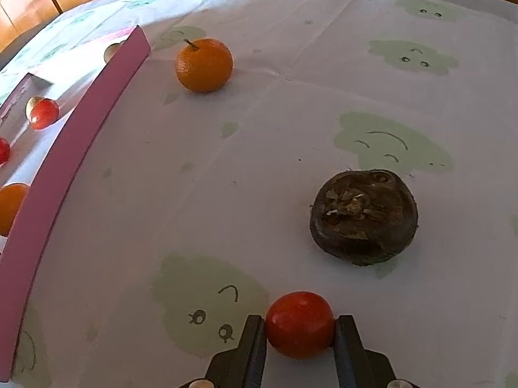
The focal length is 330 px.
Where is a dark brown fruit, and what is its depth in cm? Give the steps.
Position in the image: (364, 214)
Edge pixels: (310, 217), (417, 217)
Span in pixels = 417 - 310 = 107 px
Real span ≈ 4.4 cm
Distance = focal length * real span / span in pixels = 330 * 4.4 / 107 = 13.6 cm
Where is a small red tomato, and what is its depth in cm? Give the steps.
Position in the image: (298, 323)
Edge pixels: (298, 291), (302, 358)
Span in pixels = sqrt((302 - 298)^2 + (358 - 291)^2) = 67 px
Real span ≈ 2.5 cm
Distance = focal length * real span / span in pixels = 330 * 2.5 / 67 = 12.3 cm
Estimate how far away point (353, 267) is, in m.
0.144
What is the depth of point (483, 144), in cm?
16.8
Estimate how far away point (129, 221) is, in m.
0.168
